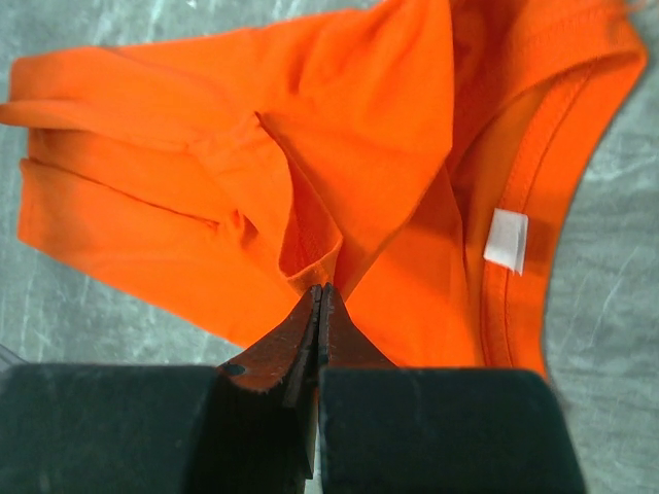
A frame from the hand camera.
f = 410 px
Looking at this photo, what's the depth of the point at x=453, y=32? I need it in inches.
Close to 8.0 inches.
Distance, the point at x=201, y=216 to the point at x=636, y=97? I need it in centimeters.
Straight line: 28.6 centimeters.
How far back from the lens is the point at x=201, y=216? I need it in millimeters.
I'd estimate 325 millimeters.
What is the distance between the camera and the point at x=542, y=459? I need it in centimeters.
Approximately 2.9 centimeters.
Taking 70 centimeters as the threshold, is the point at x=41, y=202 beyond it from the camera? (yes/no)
No
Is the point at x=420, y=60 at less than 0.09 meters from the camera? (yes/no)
No
